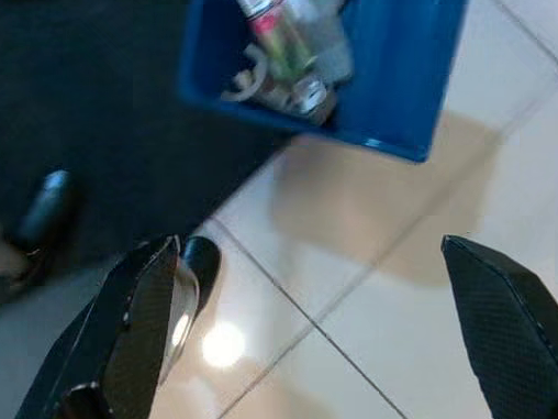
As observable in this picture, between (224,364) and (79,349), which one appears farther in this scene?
(224,364)

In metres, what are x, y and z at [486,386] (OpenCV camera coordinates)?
(0.043, 0.037, 0.093)

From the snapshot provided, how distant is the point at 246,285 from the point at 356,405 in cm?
24.1

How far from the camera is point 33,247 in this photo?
64.4 cm

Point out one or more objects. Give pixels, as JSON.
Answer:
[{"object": "dustpan", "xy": [405, 39]}]

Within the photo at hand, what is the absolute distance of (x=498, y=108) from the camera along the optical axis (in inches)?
27.32

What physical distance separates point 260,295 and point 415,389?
0.272m

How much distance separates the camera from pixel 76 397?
6.5cm

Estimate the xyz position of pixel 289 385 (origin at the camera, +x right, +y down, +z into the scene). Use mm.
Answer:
(15, 259, 659)

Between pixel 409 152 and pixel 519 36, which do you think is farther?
pixel 519 36

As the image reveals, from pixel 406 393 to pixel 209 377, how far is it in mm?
297

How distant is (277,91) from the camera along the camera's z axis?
524mm

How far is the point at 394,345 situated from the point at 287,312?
170 millimetres

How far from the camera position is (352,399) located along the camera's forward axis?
66.5cm

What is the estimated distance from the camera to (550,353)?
0.072m

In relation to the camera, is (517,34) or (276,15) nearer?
(276,15)

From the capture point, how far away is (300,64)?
0.518 metres

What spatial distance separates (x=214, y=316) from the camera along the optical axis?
2.215 feet
